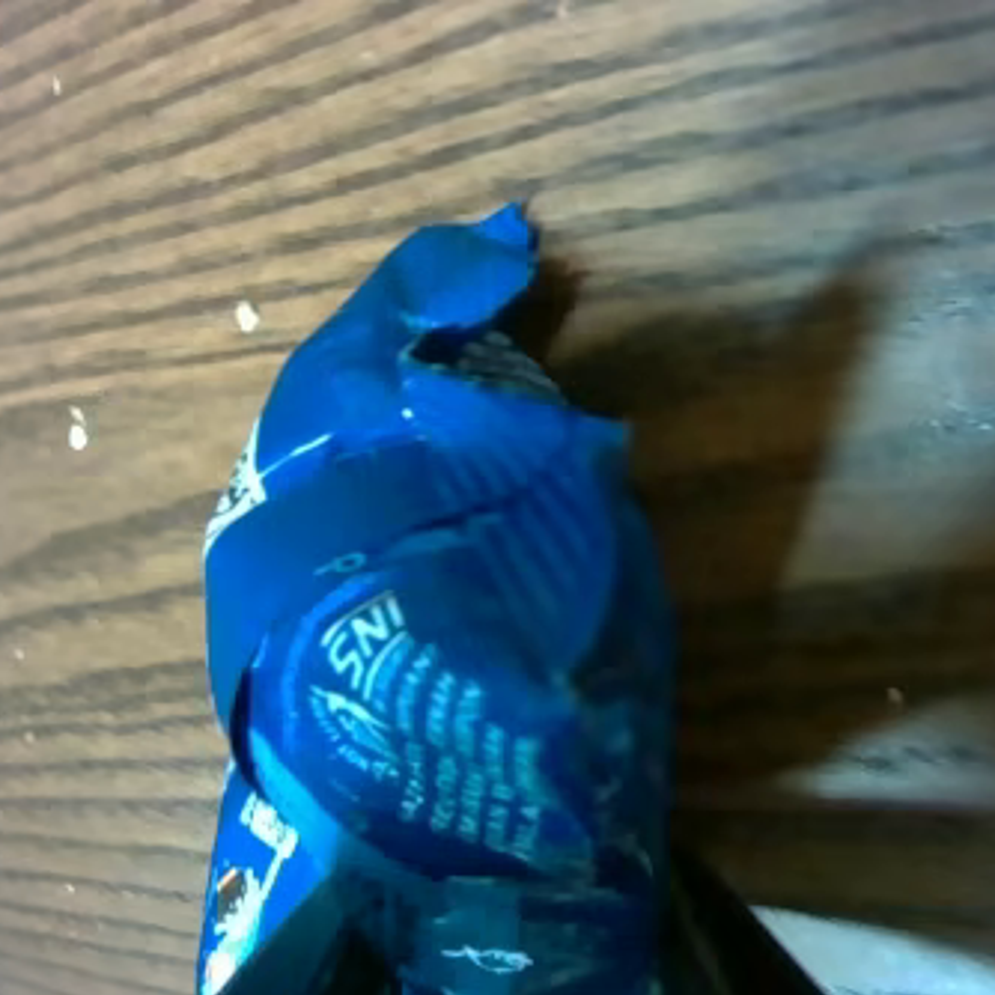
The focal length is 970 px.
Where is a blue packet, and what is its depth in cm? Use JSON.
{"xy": [445, 621], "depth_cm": 6.9}
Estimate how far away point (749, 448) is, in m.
0.08
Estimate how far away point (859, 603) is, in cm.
8.3
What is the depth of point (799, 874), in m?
0.09
